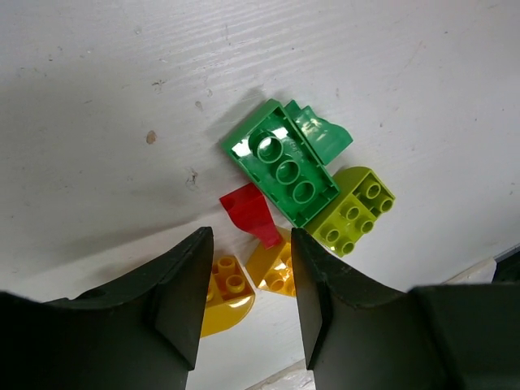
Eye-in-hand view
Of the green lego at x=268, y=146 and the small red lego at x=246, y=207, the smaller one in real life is the small red lego.
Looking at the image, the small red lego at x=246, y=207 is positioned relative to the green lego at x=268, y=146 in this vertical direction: down.
